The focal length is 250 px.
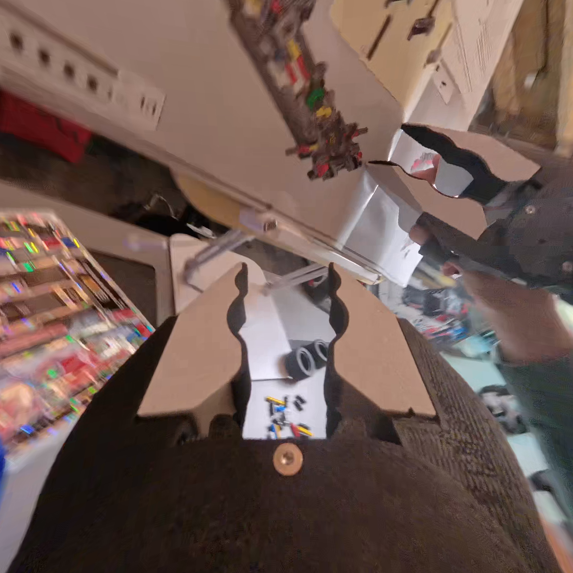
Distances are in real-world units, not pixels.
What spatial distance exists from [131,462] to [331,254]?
21.4 centimetres

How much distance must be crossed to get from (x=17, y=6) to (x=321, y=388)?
0.410 meters

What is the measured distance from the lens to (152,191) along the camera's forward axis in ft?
5.340

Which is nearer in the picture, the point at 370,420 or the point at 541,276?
the point at 370,420

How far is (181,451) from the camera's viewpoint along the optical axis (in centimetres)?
5.1

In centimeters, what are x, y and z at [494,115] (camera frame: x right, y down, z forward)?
(374.9, -305.3, 448.8)

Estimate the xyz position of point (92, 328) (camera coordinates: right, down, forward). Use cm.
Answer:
(-16.7, 3.7, 21.7)

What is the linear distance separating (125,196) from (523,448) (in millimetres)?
2019

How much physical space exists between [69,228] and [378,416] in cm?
33.4

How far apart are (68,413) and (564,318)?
0.376 m

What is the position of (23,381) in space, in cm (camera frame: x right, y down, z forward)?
(-17.6, 6.4, 16.9)

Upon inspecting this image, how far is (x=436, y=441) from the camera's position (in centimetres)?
5.6

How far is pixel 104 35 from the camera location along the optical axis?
10.5 cm

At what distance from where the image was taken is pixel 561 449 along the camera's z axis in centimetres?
20.2

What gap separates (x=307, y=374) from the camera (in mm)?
331

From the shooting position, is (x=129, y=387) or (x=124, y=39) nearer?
(x=129, y=387)

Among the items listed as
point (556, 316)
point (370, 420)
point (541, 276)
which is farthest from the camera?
point (556, 316)

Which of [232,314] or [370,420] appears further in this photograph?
[232,314]

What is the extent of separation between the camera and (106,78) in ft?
0.366

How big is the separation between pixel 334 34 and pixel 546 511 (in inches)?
34.51

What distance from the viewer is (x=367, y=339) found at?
0.274ft

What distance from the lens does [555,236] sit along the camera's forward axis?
160 millimetres

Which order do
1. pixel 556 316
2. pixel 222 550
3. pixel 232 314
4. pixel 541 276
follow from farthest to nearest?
pixel 556 316 → pixel 541 276 → pixel 232 314 → pixel 222 550
